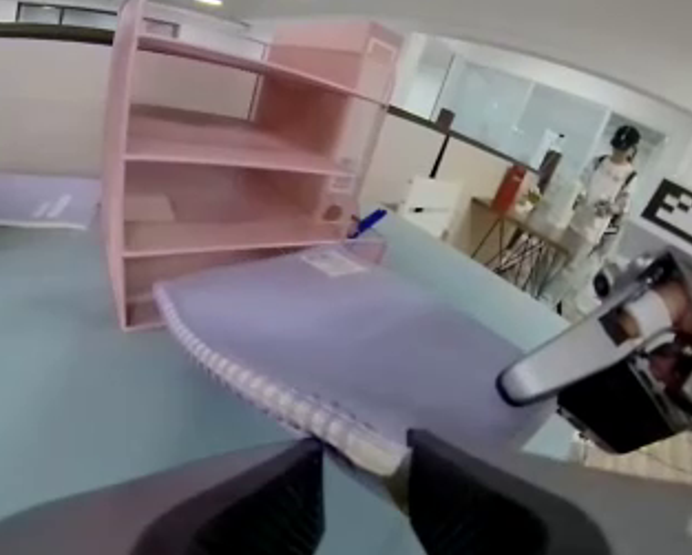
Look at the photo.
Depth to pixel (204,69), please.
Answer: Around 56.3 centimetres
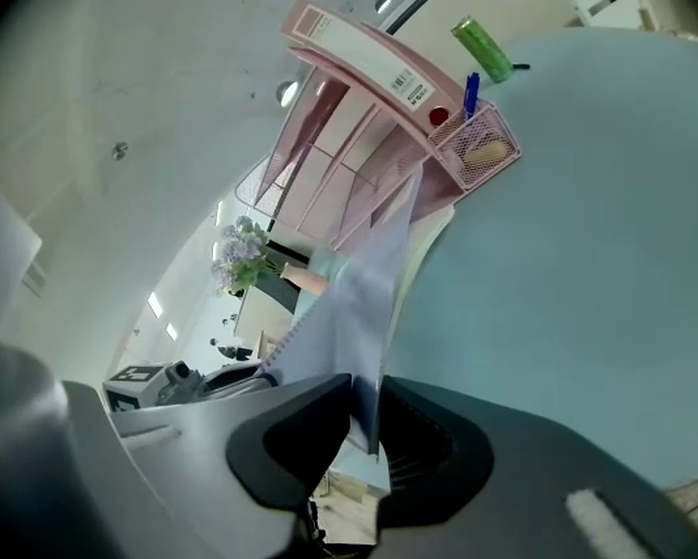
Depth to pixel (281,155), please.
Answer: Around 27.1 centimetres
